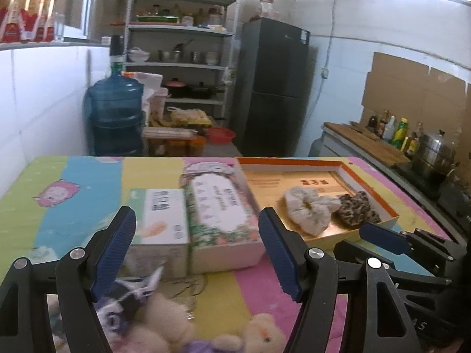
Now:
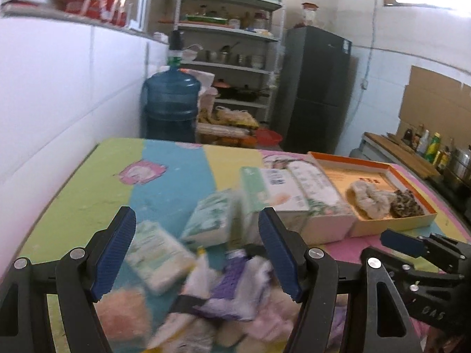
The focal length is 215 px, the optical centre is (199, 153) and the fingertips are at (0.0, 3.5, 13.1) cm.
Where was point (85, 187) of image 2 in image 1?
[9, 211]
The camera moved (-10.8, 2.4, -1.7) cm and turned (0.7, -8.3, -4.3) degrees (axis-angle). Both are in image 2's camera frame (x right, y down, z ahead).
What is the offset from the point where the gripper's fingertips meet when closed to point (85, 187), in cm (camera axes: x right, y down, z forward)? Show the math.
Same point in image 1: (9, 211)
Lens distortion: too large to triangulate
Depth ≈ 30.2 cm
Right of the camera ≈ -18.0 cm
Down from the camera ≈ 5.4 cm
From the fingertips = (right, down, depth) − fingertips = (-18.0, 5.4, 30.2) − (0.0, 3.5, 13.1) = (-18.0, 1.9, 17.1) cm
Would the fingertips close on that exact spot? no
